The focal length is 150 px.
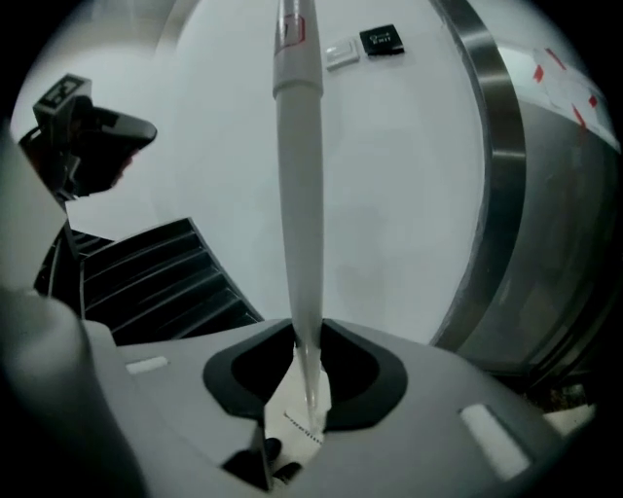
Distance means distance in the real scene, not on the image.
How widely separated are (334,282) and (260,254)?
1.211ft

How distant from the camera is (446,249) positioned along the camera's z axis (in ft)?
0.793

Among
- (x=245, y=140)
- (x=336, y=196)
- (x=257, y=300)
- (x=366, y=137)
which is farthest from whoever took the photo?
(x=257, y=300)

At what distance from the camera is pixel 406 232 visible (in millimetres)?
283

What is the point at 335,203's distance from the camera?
0.357 m

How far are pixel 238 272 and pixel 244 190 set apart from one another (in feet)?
1.764

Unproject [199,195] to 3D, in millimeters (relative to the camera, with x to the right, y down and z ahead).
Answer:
(-804, -374, 851)

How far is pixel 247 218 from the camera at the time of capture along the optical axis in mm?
602

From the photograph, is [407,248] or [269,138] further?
[269,138]

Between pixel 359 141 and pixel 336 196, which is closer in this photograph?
pixel 359 141

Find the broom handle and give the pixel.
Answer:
(297,194)

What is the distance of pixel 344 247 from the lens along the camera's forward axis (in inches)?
15.11

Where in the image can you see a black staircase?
[164,283]

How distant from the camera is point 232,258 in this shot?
83.1 centimetres

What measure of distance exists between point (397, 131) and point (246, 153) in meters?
0.506

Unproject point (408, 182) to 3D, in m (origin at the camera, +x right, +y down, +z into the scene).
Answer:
(0.189, -0.130, 0.248)

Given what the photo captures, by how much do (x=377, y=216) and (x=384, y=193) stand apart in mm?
53

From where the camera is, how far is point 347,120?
262 mm

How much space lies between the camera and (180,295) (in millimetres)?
825
